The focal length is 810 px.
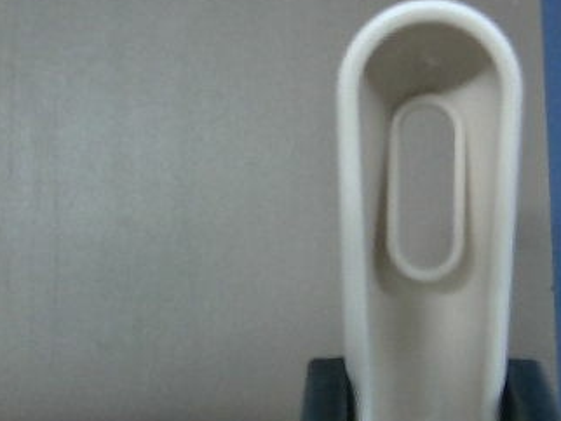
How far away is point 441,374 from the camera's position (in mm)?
156

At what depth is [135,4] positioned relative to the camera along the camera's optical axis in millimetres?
253

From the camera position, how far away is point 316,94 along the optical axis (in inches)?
9.46

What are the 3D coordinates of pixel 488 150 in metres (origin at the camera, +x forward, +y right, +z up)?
(0.147, 0.039, 0.011)

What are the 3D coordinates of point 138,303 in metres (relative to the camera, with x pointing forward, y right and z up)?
(0.237, -0.041, -0.027)

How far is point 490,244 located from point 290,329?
97mm

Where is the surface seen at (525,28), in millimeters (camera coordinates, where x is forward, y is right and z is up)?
(236, 73, 55)

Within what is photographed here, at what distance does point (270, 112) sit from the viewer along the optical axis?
0.242 metres

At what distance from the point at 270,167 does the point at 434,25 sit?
10.9cm

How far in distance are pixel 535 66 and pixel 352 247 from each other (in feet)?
0.392

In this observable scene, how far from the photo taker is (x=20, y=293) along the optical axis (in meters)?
0.243

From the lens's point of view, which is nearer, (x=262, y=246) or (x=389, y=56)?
(x=389, y=56)

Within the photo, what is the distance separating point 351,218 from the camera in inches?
5.70

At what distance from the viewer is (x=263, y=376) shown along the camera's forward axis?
0.230 metres

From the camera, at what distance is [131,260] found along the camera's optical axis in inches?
9.45

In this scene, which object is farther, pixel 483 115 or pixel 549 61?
pixel 549 61

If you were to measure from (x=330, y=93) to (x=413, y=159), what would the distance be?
1.28 inches

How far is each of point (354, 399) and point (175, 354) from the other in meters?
0.101

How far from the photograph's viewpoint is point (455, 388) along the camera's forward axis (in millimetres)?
154

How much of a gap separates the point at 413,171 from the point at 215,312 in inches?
2.76
